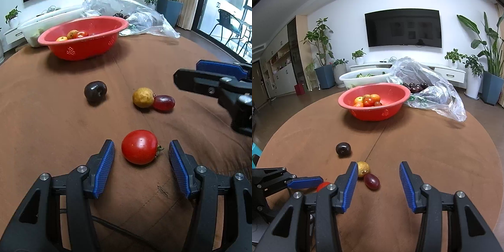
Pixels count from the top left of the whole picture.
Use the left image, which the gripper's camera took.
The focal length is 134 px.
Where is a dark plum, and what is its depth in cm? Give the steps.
Location: (95, 92)
Endpoints: (85, 97), (106, 86)
Size in the image = √((106 - 85)² + (97 - 86)²) = 24 px
True size ≈ 2.9 cm
Distance from the camera = focal length × true size / size in the image = 134 × 2.9 / 24 = 16.2 cm
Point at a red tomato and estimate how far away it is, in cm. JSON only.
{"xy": [139, 147], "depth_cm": 10.7}
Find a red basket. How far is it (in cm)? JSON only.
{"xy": [85, 37], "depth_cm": 16.7}
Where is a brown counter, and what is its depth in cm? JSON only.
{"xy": [37, 122], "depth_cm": 13.3}
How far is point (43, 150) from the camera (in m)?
0.11
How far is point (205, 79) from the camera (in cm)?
9.4
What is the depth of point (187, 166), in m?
0.08
